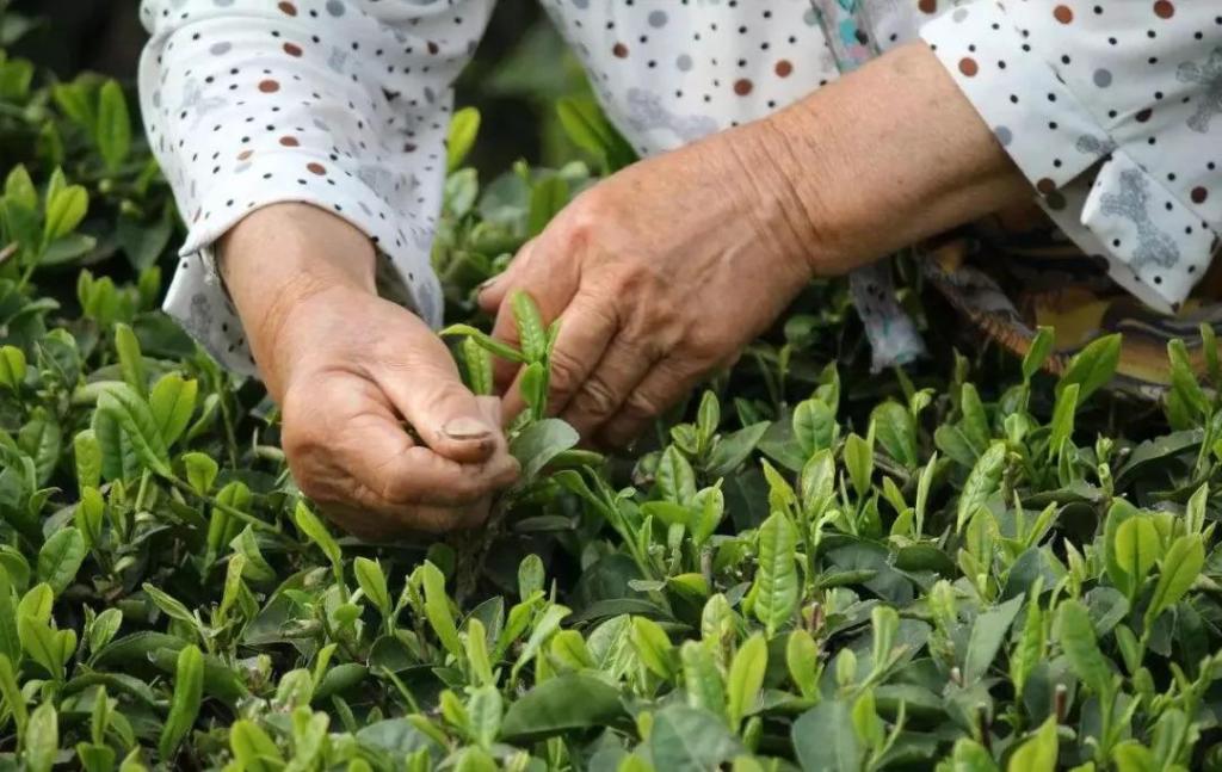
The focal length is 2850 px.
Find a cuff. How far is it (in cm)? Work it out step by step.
Position in the image: (294, 187)
Edges: (179, 265), (427, 228)
Size in the image = √((427 − 179)² + (265 − 228)²) = 251 px
Real size ≈ 12.5 cm
Distance = focal length × real size ÷ size in the image = 2850 × 12.5 ÷ 251 = 141.9 cm
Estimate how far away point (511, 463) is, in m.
1.222
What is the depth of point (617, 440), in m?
1.395
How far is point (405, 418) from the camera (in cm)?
125.0
